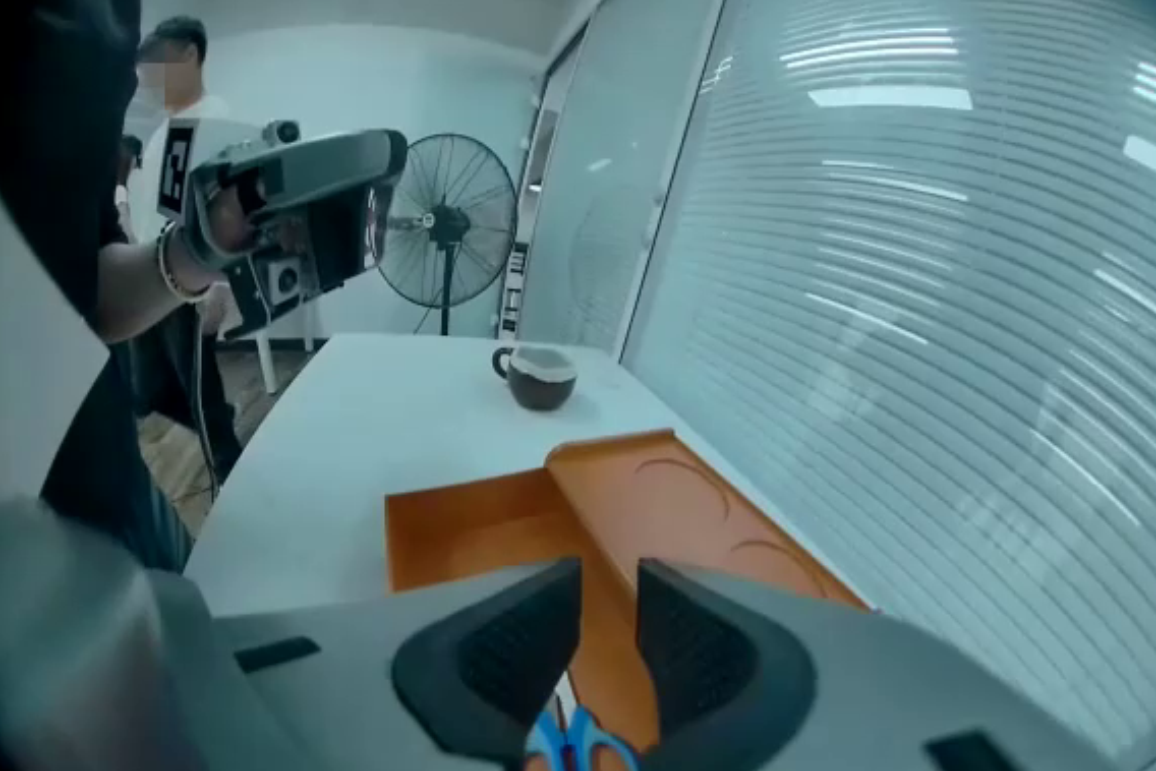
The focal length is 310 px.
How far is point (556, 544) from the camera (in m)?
0.235
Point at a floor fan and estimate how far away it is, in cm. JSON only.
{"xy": [448, 241], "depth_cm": 112.2}
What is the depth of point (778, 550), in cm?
19.7
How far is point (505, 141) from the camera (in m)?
1.628
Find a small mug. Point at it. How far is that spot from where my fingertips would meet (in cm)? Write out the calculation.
Where the fingertips would meet: pixel (588, 557), depth ≈ 10.7 cm
Small mug: pixel (540, 373), depth ≈ 39.2 cm
Forward = object depth − fingertip depth = 39.2 − 10.7 = 28.5 cm
Right of the fingertips ≈ -8.0 cm
Down from the fingertips ≈ -10.5 cm
Straight-line distance = √(forward² + right² + down²) = √(28.5² + (-8.0)² + (-10.5)²) = 31.4 cm
